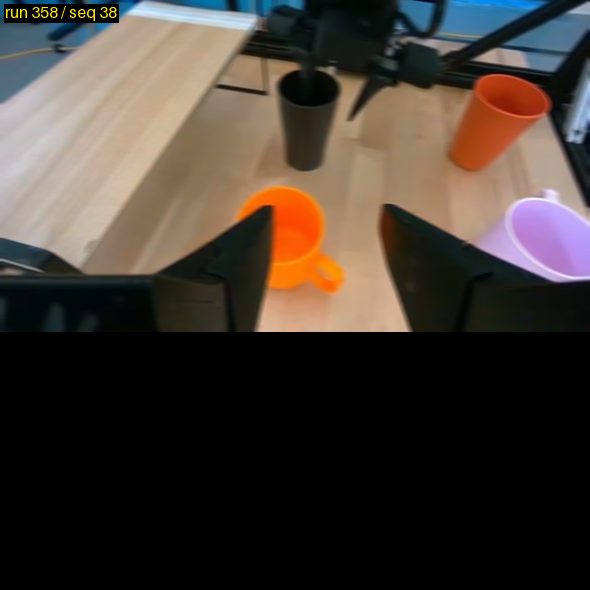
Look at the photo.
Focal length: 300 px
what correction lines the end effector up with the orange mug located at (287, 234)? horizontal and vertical 2.4 cm to the left / 15.1 cm down
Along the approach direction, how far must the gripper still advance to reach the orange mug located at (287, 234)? 22.9 cm
